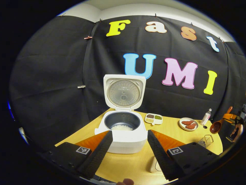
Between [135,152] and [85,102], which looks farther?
[85,102]

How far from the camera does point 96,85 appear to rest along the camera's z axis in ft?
3.15

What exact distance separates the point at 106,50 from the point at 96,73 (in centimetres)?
32.5

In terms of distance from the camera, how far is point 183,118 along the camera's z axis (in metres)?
0.60

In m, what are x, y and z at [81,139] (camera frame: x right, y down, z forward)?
(-0.264, 0.321, 0.381)

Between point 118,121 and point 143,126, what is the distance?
0.21 meters

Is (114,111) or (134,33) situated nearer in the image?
(114,111)

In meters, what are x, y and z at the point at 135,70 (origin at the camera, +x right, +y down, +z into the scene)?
(0.122, -0.249, 0.775)

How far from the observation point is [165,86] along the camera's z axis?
72.0cm

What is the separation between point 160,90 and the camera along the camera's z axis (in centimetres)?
74.2

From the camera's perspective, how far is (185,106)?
2.142ft

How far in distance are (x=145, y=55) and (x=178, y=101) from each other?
2.063ft

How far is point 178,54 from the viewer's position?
577mm

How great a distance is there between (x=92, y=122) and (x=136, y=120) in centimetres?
35.7

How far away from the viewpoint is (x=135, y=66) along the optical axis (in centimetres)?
76.5

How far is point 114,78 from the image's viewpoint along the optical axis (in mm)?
441

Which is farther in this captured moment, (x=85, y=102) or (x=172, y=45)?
(x=85, y=102)
